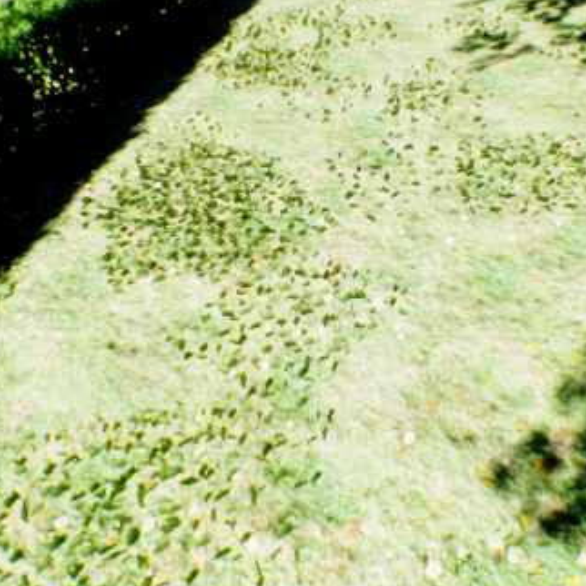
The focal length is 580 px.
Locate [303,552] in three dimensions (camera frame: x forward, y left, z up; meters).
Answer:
(3.74, -0.09, -1.48)

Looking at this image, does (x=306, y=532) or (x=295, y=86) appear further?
(x=295, y=86)

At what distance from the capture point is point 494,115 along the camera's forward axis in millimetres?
6853

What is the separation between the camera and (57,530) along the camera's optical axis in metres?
4.25

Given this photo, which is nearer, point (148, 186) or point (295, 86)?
point (148, 186)

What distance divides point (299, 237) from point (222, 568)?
3018mm

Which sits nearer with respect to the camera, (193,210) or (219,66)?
(193,210)

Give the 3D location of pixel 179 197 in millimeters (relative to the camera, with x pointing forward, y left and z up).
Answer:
(6913, 1291, 1158)

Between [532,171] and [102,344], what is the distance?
4.52 m

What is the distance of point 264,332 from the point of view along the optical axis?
5071 millimetres

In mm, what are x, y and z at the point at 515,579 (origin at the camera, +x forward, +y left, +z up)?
(3333, -1233, -1525)

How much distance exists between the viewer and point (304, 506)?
393 cm

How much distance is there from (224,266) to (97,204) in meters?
2.18

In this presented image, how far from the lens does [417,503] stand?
376cm

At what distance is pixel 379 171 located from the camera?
21.2ft

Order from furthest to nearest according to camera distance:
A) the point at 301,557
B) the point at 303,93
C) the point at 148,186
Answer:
the point at 303,93 → the point at 148,186 → the point at 301,557

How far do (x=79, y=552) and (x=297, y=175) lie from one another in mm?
4173

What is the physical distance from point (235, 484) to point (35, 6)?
7.48 m

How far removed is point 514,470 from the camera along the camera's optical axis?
12.3ft

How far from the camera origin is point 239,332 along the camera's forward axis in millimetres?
5135

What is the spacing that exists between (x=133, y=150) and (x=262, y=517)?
5.64 meters

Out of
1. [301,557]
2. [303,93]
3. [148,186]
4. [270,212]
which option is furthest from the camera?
[303,93]

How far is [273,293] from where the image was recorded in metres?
5.38
